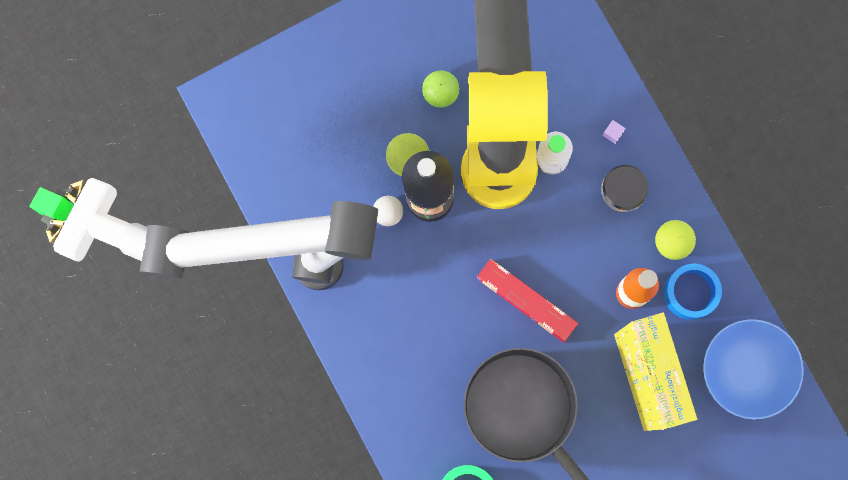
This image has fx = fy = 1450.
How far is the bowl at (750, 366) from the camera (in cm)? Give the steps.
Physical span ≈ 17.5 cm
Opposite edges: (718, 334), (788, 404)
Span in the image = √((788 - 718)² + (404 - 334)²) = 99 px
Distance from the camera = focal length × physical span / span in the image = 1450 × 17.5 / 99 = 256.3 cm
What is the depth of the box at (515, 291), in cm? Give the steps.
Physical span ≈ 19.9 cm
Opposite edges: (483, 268), (571, 332)
Span in the image = √((571 - 483)² + (332 - 268)²) = 109 px
Distance from the camera = focal length × physical span / span in the image = 1450 × 19.9 / 109 = 264.7 cm
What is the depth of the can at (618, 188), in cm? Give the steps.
Physical span ≈ 8.7 cm
Opposite edges: (601, 188), (648, 188)
Span in the image = 648 - 601 = 47 px
Distance from the camera = focal length × physical span / span in the image = 1450 × 8.7 / 47 = 268.4 cm
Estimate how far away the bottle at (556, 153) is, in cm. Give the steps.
Physical span ≈ 5.8 cm
Opposite edges: (539, 148), (569, 158)
Span in the image = √((569 - 539)² + (158 - 148)²) = 32 px
Distance from the camera = focal length × physical span / span in the image = 1450 × 5.8 / 32 = 262.8 cm
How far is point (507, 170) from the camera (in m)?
2.50
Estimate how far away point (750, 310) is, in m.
2.68
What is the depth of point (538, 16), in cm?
276.4
